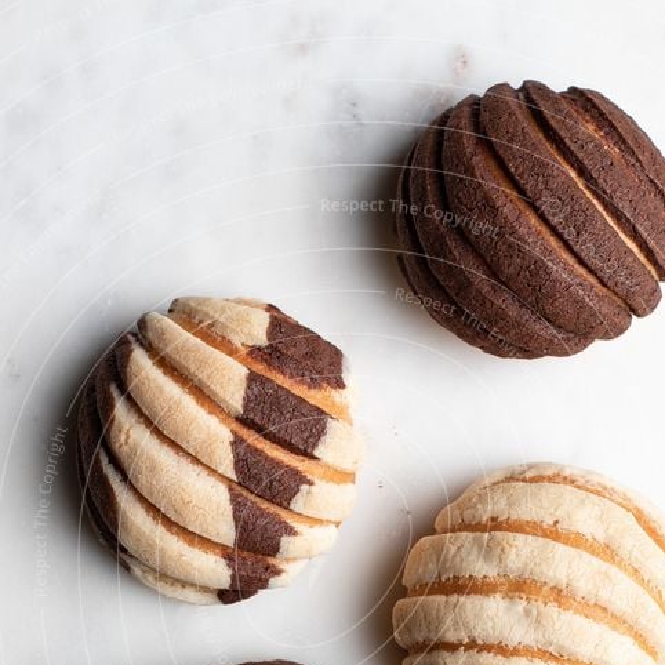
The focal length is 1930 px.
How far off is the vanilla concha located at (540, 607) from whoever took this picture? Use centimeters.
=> About 65.4 centimeters.
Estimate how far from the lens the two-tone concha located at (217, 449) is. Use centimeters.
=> About 64.8 centimeters.
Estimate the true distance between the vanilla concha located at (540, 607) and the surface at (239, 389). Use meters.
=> About 0.125 meters.
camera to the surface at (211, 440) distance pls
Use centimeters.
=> About 64.8 centimeters.
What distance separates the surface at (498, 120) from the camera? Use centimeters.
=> About 66.1 centimeters.
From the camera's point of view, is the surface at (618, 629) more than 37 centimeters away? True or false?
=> True.
